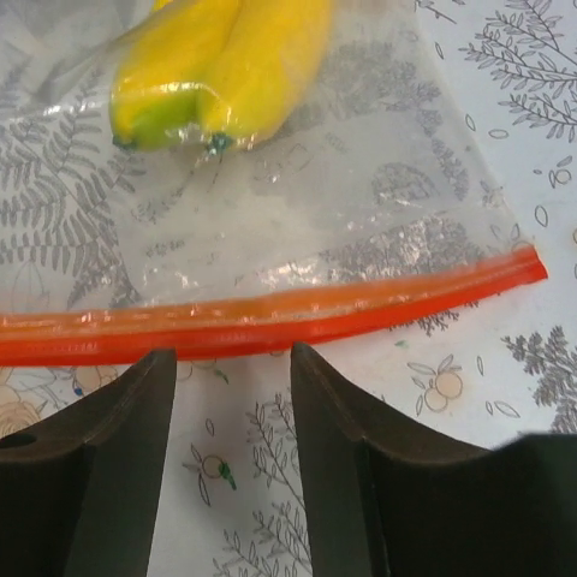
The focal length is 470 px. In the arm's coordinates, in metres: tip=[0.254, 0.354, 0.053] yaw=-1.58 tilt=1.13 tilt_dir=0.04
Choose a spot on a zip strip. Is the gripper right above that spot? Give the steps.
Zip strip: pixel (213, 331)
Spot straight below the gripper: (242, 366)
Offset right in the picture: about -0.009 m
Offset up in the picture: about 0.012 m
Picture right, in the arm's axes = (cos(yaw), sin(yaw)) = (cos(-1.58), sin(-1.58)) = (-0.009, -1.000)
Picture up, in the arm's axes = (-sin(yaw), cos(yaw)) = (1.000, -0.009)
Move = offset right * picture right + offset up * picture up = -0.009 * (-0.009, -1.000) + 0.012 * (1.000, -0.009) = (0.012, 0.009) m
New position = tip + move = (0.254, 0.354) + (0.012, 0.009) = (0.266, 0.363) m
Length of the move = sqrt(0.012^2 + 0.009^2) = 0.015 m
Lined up (within 0.02 m)? 0.015 < 0.02, so yes
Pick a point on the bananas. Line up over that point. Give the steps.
Bananas: pixel (218, 61)
Spot straight below the gripper: (242, 366)
Offset right in the picture: about -0.002 m
Offset up in the picture: about 0.094 m
Picture right, in the arm's axes = (cos(yaw), sin(yaw)) = (cos(-1.58), sin(-1.58)) = (-0.009, -1.000)
Picture up, in the arm's axes = (-sin(yaw), cos(yaw)) = (1.000, -0.009)
Move = offset right * picture right + offset up * picture up = -0.002 * (-0.009, -1.000) + 0.094 * (1.000, -0.009) = (0.094, 0.001) m
New position = tip + move = (0.254, 0.354) + (0.094, 0.001) = (0.348, 0.355) m
Length of the move = sqrt(0.094^2 + 0.001^2) = 0.094 m
Lined up before moving (within 0.02 m)? 0.094 >= 0.02, so no
